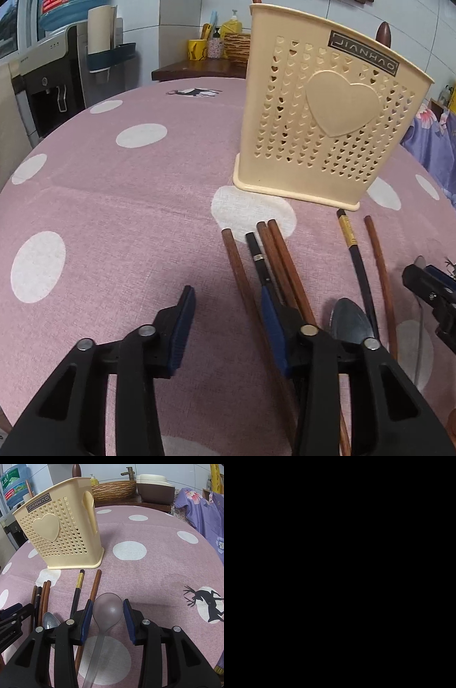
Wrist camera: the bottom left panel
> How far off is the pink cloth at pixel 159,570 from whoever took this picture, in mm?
~171 mm
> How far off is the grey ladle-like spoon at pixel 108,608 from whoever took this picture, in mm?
~115 mm
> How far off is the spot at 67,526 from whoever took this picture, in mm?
~131 mm
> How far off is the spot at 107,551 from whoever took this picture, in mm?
~222 mm
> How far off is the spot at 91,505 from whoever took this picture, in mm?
~142 mm
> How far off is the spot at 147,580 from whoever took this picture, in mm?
~163 mm
